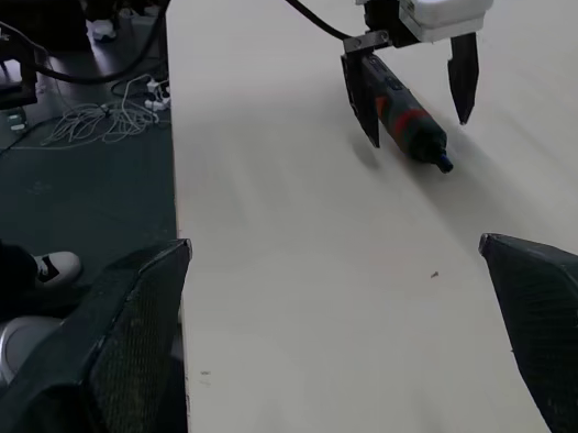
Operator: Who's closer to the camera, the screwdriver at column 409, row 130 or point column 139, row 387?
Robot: Point column 139, row 387.
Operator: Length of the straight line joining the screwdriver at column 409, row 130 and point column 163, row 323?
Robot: About 29.6 cm.
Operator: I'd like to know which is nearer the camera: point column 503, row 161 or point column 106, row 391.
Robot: Point column 106, row 391.
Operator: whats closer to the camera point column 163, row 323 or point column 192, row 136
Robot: Point column 163, row 323.
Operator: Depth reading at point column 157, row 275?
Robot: About 8.2 cm.
